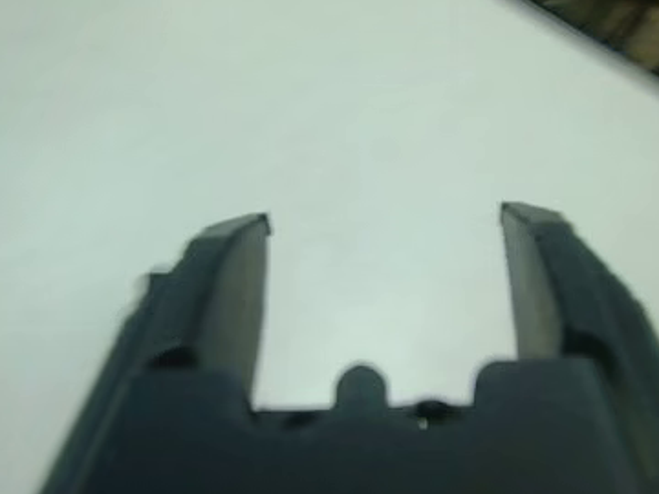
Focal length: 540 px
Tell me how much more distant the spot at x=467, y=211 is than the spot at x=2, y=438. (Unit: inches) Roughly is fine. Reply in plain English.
From the camera, the spot at x=467, y=211 is more distant than the spot at x=2, y=438 by 6 in.

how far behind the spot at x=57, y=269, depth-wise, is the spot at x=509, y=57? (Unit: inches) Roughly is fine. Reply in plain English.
The front-to-back separation from the spot at x=57, y=269 back to the spot at x=509, y=57 is 10 in.

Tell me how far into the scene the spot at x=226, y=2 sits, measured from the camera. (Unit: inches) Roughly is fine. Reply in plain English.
Measured from the camera, the spot at x=226, y=2 is 15 in away.

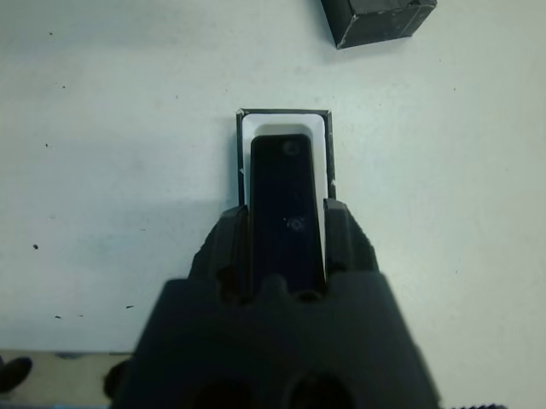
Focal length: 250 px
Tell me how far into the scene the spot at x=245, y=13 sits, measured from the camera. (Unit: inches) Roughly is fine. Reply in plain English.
Measured from the camera, the spot at x=245, y=13 is 6 in away.

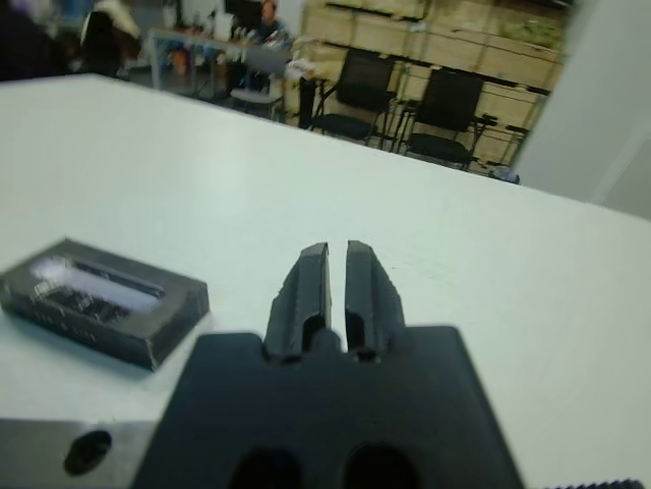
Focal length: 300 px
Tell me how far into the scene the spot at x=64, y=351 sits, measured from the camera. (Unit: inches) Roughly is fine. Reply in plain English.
Measured from the camera, the spot at x=64, y=351 is 7 in away.

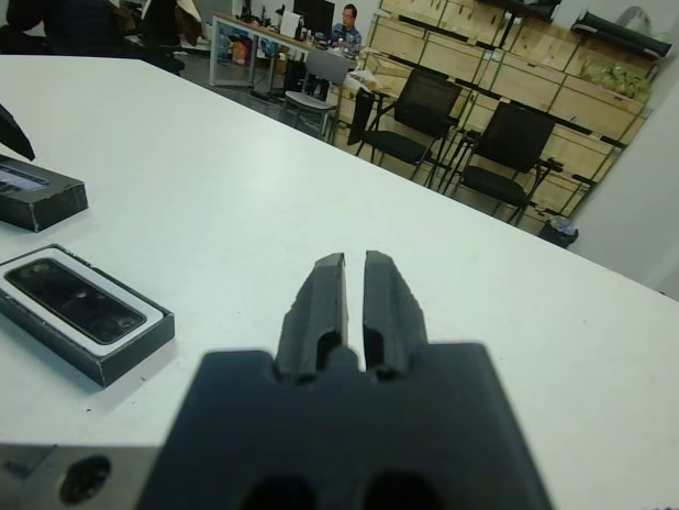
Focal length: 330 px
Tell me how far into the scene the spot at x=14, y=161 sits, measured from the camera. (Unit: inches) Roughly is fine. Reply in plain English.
Measured from the camera, the spot at x=14, y=161 is 12 in away.

